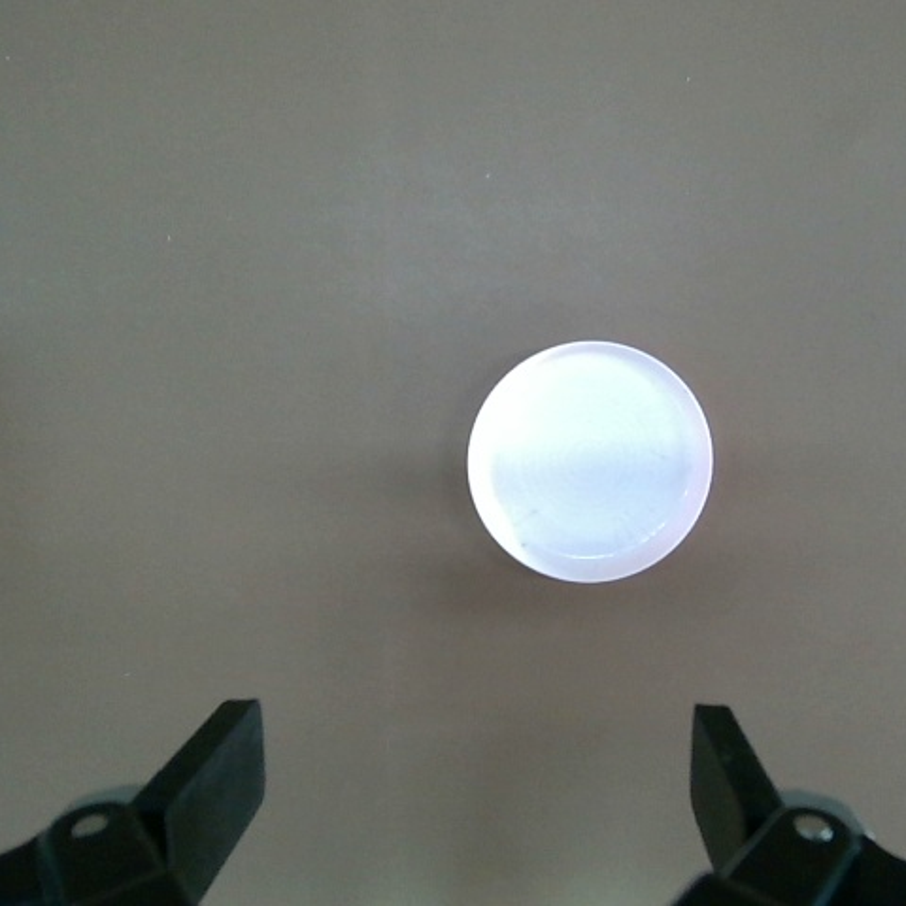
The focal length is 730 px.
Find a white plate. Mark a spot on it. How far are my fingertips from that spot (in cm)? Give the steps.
Where the fingertips would meet: pixel (485, 722), depth: about 16.4 cm
White plate: pixel (589, 442), depth: about 56.3 cm
Forward = object depth - fingertip depth = 56.3 - 16.4 = 39.9 cm
Right of the fingertips: about 5.4 cm
Down from the fingertips: about -7.0 cm
Straight-line distance = sqrt(forward^2 + right^2 + down^2) = sqrt(39.9^2 + 5.4^2 + (-7.0)^2) = 40.9 cm
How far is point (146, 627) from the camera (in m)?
0.589
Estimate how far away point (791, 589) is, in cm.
58.7
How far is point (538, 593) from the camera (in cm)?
58.6
